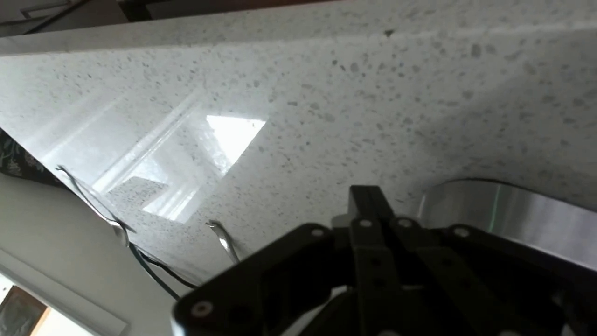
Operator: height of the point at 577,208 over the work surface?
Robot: Its height is 0.0 cm.
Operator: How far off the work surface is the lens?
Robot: The camera is at 12.4 cm.
